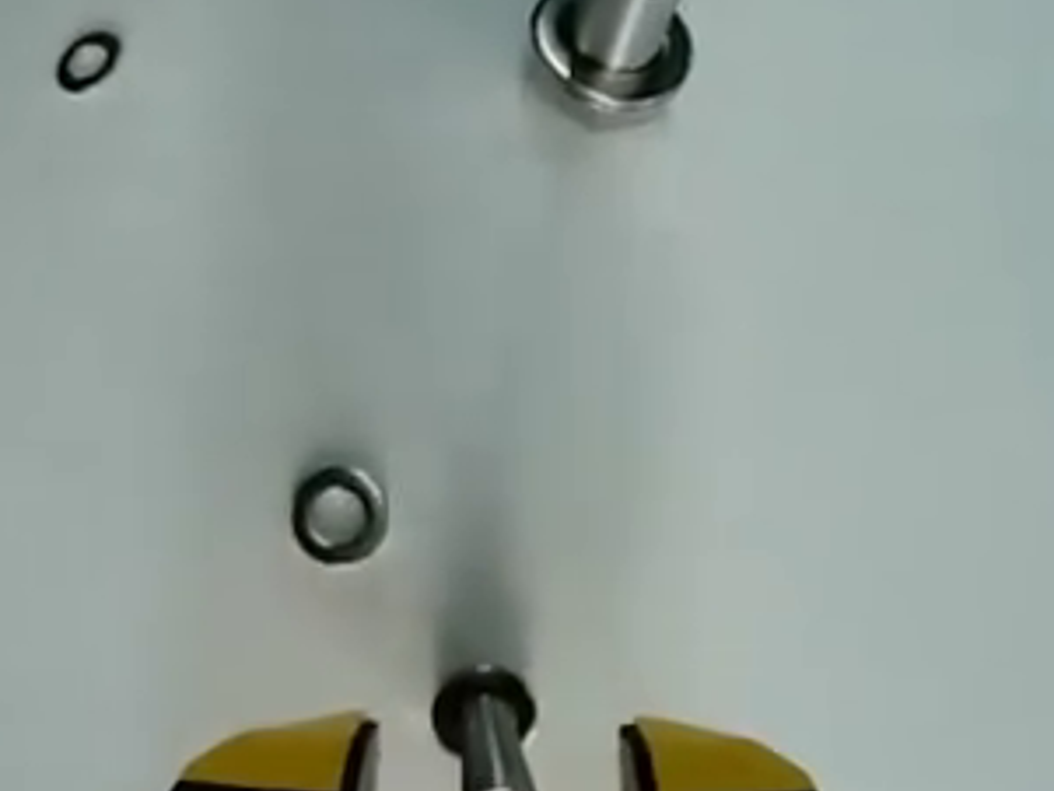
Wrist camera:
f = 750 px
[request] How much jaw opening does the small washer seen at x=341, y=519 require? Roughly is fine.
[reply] 2 cm
